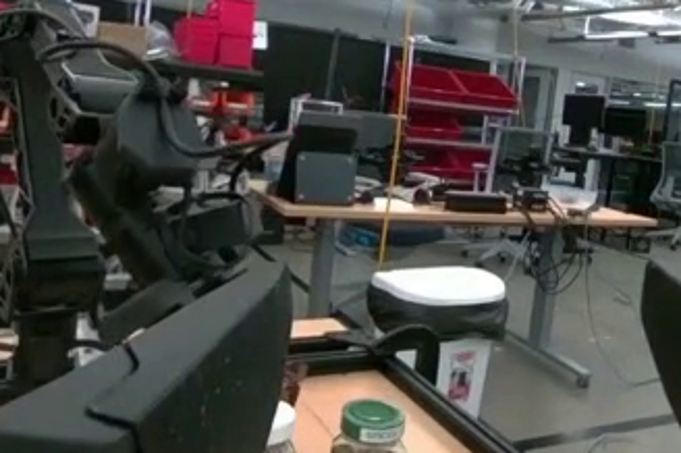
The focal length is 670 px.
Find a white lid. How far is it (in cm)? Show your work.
Position in the image: (430, 285)
Opposite edges: (374, 285), (503, 285)
Apparent span = 503 − 374 = 129 px
Physical span ≈ 44.3 cm
Distance from the camera = focal length × physical span ÷ apparent span = 670 × 44.3 ÷ 129 = 230.1 cm
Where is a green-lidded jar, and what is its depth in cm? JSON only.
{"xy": [366, 447], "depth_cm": 45.5}
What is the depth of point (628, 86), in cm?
580.9
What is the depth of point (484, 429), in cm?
66.2
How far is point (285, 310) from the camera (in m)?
0.103
